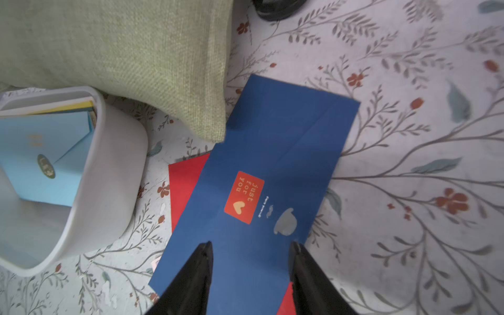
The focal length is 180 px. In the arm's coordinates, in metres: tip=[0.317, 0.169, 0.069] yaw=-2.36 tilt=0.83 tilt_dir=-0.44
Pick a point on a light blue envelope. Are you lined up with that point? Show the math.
Light blue envelope: at (46, 136)
Going straight down, the gripper lands at: (274, 240)
Offset right in the image ≈ -0.228 m
Offset up in the image ≈ 0.090 m
Image right, in the arm's axes = (cos(yaw), sin(yaw)) = (cos(-2.36), sin(-2.36)) = (-0.710, -0.704)
Image up, in the arm's axes = (-sin(yaw), cos(yaw)) = (0.704, -0.710)
Move = offset right × image right + offset up × image up = -0.228 × (-0.710, -0.704) + 0.090 × (0.704, -0.710) = (0.225, 0.097) m
Target = tip + move = (0.317, 0.169) + (0.225, 0.097) = (0.542, 0.266) m
Distance to move = √(0.225² + 0.097²) = 0.245 m
Lined up (within 0.02 m)? 0.245 ≥ 0.02, so no
